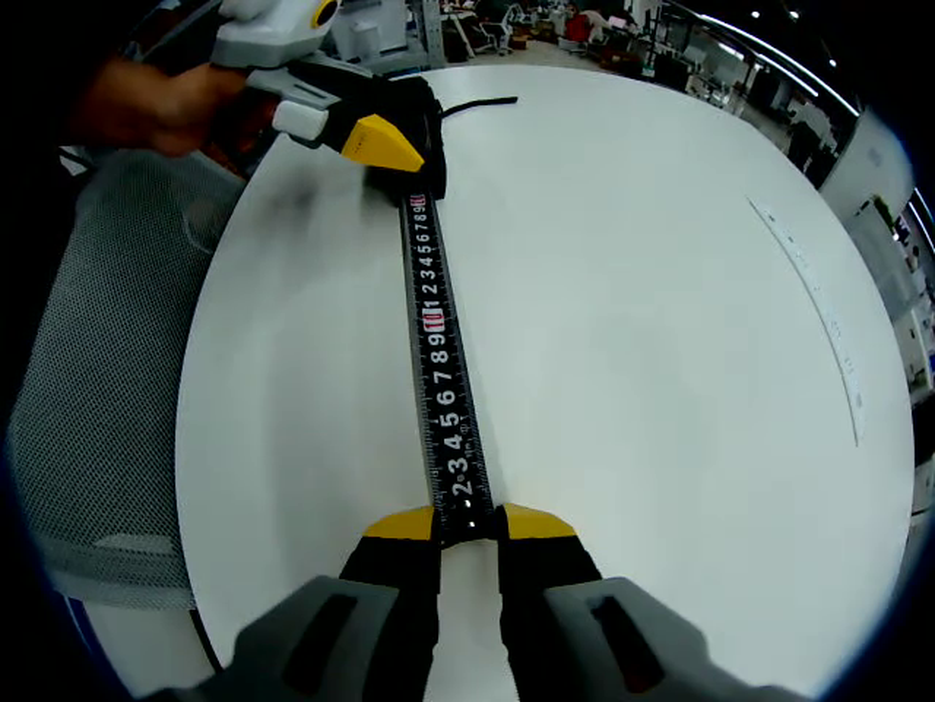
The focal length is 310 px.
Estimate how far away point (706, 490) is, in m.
0.118
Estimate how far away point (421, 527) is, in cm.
8.8
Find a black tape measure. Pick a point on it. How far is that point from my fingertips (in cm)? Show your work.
Where the fingertips would meet: at (482, 503), depth ≈ 12.5 cm
Black tape measure: at (453, 446), depth ≈ 11.8 cm
Ahead = object depth - fingertip depth = 11.8 - 12.5 = -0.7 cm
Right of the fingertips ≈ -1.2 cm
Down from the fingertips ≈ -2.8 cm
Total distance = √(ahead² + right² + down²) = √((-0.7)² + (-1.2)² + (-2.8)²) = 3.1 cm
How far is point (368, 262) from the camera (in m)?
0.178
